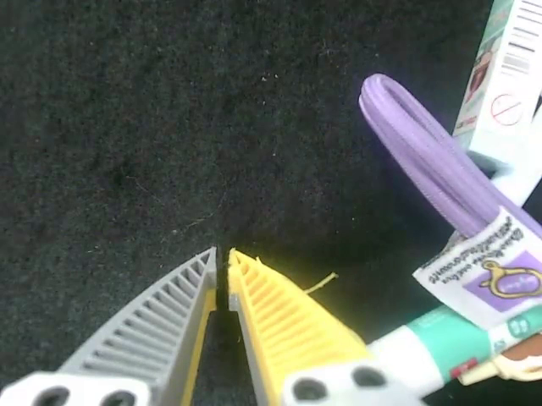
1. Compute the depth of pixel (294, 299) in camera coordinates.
It's about 3.9 in away.
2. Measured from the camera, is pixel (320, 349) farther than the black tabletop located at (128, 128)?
nope
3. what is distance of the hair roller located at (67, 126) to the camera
I can't find the hair roller in this picture.
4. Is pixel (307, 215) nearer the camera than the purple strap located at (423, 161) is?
nope
